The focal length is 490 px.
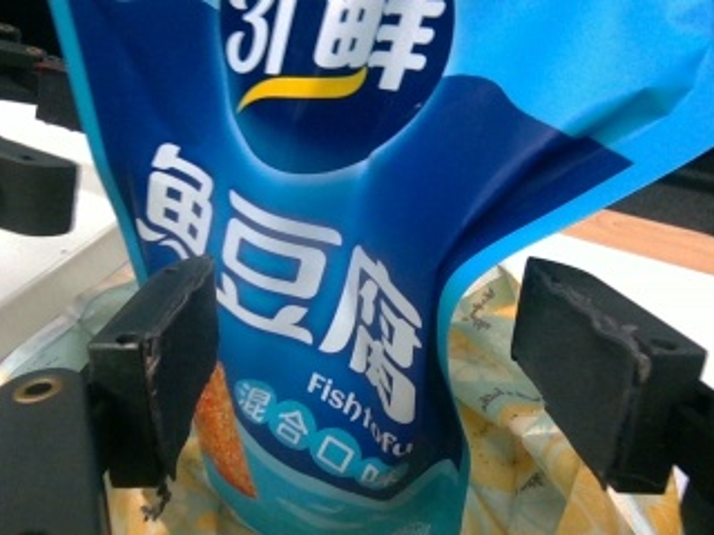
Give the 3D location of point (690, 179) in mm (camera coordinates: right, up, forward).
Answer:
(1113, 296, 1710)

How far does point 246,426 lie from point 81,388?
101 millimetres

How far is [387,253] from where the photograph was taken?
111mm

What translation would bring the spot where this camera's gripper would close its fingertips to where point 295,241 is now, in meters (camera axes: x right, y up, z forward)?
(-0.016, 0.013, 0.017)

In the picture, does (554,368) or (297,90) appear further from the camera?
(297,90)

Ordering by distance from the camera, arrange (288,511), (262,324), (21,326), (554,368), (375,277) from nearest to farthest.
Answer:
(554,368) < (375,277) < (262,324) < (288,511) < (21,326)

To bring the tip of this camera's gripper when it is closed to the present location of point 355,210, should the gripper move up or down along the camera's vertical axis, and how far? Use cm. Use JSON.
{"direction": "up", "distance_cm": 2.0}

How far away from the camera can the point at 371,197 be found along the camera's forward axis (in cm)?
11.6

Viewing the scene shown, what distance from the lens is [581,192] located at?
0.286 ft

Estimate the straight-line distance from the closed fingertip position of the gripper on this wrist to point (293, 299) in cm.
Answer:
2.8

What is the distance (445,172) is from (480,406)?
15.5 cm

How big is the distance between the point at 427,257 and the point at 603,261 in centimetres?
31.2

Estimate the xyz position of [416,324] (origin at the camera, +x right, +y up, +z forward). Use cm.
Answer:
(1.2, -1.2, 10.1)

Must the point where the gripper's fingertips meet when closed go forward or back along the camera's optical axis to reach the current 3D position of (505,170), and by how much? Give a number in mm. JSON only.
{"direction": "back", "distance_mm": 21}

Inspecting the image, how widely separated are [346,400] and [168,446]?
68 mm

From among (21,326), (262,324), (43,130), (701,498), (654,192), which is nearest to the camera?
(701,498)

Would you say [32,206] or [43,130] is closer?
[32,206]

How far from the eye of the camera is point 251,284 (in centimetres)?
13.7

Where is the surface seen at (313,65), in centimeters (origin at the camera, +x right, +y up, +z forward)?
(-1.0, 4.7, 11.2)

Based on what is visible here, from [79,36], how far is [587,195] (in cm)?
14.7

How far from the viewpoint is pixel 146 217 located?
16.3 cm

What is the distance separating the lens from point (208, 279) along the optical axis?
0.093 meters

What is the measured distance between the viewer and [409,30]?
0.102 m

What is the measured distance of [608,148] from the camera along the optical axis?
87 mm

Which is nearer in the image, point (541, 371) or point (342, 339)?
point (541, 371)

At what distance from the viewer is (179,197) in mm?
151
